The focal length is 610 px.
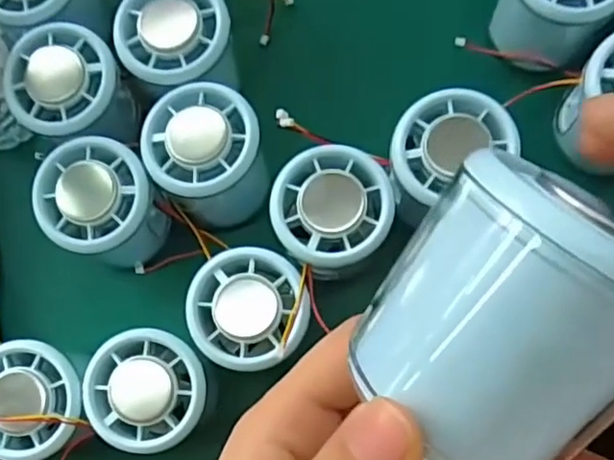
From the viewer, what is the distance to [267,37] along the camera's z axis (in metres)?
0.376

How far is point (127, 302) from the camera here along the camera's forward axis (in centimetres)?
34.2

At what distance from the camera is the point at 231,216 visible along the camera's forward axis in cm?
33.9

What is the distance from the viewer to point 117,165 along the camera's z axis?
30.3 centimetres

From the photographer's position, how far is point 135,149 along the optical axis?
30.3cm

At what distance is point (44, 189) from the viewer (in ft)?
0.986

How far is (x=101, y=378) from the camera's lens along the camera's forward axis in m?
0.276

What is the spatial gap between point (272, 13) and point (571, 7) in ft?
0.515

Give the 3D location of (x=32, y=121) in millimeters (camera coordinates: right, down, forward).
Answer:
(-137, -52, 308)

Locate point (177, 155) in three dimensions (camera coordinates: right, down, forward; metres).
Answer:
(-0.063, -0.034, 0.299)

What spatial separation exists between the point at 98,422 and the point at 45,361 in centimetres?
4.2

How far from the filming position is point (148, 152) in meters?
0.303

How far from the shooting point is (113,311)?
0.340 metres

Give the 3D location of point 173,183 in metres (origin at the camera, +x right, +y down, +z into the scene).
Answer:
(-0.065, -0.020, 0.297)
